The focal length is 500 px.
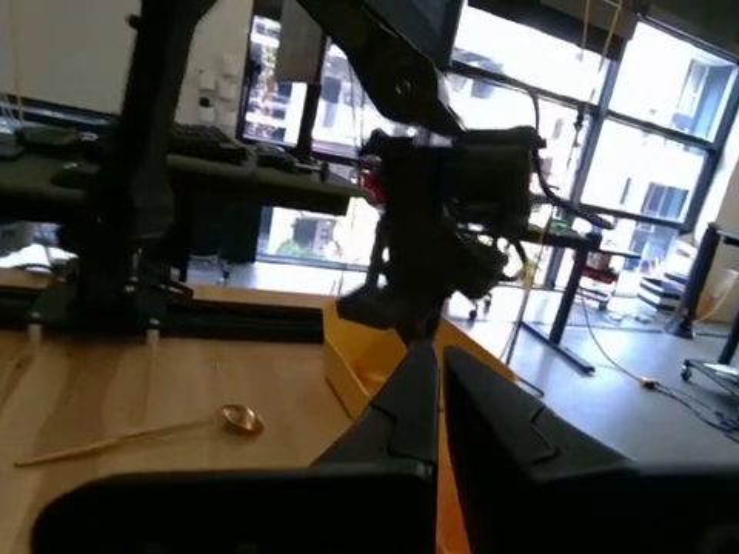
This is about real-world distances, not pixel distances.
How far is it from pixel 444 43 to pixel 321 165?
2.840m

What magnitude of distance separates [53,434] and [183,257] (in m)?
0.636

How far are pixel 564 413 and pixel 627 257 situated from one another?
8.754 feet

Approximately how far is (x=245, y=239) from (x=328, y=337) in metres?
3.054

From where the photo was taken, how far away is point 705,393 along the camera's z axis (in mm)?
2978

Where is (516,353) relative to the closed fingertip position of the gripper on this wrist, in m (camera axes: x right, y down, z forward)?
(0.918, 0.464, 2.995)

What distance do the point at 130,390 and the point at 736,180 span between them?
5.468 meters

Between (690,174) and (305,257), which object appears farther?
(690,174)

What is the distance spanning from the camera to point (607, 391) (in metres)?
2.765

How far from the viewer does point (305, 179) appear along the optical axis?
1.023 m

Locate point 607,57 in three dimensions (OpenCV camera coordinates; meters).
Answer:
(1.877, -1.734, 3.779)

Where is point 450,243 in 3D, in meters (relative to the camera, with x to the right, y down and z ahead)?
(0.070, -0.029, 0.424)

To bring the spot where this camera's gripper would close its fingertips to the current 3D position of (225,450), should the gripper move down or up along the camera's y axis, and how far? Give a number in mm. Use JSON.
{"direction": "down", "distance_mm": 122}

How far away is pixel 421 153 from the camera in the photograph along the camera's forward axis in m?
0.408

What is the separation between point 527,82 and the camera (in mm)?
3714

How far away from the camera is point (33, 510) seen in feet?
1.061

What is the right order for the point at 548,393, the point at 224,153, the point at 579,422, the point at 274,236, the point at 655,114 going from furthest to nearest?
the point at 655,114, the point at 274,236, the point at 548,393, the point at 579,422, the point at 224,153

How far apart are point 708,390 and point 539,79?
2.515 meters

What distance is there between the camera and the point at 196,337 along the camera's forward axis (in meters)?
0.591

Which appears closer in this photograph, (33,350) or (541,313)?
(33,350)

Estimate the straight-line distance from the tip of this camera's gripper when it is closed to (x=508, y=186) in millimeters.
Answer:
315

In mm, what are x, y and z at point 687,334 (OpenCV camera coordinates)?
(2732, 496, 4074)

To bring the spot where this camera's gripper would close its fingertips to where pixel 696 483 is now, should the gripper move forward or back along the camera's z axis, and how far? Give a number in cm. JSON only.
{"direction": "back", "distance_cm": 7.5}

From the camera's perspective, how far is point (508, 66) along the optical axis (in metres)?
3.643

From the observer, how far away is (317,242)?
3654mm

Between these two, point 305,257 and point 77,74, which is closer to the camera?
point 77,74

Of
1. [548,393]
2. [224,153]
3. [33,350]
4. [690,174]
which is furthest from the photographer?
[690,174]
